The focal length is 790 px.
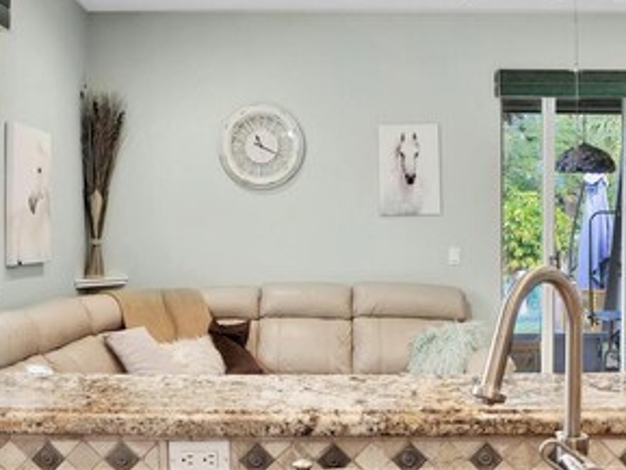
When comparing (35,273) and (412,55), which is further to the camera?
(412,55)

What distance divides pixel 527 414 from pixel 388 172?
147 inches

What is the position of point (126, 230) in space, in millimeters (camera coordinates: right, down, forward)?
(-1187, -29, 5017)

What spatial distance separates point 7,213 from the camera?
11.6ft

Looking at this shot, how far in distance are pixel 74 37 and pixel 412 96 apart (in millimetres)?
2109

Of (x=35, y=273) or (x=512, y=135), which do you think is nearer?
(x=35, y=273)

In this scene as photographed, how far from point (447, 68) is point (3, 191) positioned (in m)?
2.87

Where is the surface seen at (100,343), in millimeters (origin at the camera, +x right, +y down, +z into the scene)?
(-1061, 539, 3934)

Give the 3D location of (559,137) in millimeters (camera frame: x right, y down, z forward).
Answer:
(1608, -637, 5180)

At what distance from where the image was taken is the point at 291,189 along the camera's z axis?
504cm

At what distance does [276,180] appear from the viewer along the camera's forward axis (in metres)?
5.01

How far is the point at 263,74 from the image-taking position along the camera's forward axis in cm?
503

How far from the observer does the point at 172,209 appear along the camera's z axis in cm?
503

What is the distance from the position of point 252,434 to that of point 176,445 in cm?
14

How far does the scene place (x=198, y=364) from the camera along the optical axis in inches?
163

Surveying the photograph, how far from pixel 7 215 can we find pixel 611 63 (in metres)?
3.78

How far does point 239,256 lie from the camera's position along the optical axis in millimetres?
5044

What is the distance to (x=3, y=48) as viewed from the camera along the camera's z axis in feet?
11.6

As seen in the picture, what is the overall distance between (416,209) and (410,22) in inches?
46.9

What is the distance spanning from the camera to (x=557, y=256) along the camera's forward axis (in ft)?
17.0
